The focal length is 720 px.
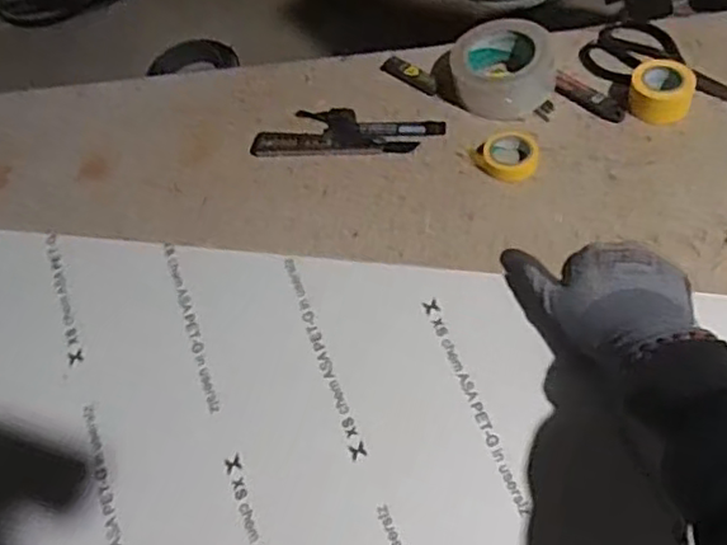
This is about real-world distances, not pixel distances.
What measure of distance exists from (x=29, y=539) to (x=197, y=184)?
15.66 inches

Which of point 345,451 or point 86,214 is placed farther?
point 86,214

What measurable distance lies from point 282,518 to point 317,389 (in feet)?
0.307

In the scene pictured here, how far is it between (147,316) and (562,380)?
1.062 ft

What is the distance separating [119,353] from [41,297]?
0.270 feet

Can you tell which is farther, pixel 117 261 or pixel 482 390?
pixel 117 261

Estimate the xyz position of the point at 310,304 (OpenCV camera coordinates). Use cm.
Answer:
(-4.1, 2.5, 57.1)

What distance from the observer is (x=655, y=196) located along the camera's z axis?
27.39 inches

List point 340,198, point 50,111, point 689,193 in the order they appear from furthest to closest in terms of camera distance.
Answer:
point 50,111, point 340,198, point 689,193

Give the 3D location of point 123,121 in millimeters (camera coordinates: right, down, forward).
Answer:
(-283, -179, 885)

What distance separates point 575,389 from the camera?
50.6cm

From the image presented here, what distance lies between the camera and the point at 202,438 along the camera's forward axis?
533 mm

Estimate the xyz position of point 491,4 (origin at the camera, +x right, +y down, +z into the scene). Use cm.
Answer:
(43.7, -90.9, 242.6)

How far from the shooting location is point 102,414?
0.555 metres

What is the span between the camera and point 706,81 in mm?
773

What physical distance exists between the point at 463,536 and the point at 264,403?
173mm

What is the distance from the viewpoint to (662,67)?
75.9cm

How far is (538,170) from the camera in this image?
2.427ft

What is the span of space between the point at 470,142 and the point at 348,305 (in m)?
0.297

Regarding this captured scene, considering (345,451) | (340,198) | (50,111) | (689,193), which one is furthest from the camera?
(50,111)

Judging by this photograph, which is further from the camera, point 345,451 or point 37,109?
point 37,109

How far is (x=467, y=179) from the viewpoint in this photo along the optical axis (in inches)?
29.69

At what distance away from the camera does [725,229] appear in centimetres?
66.2
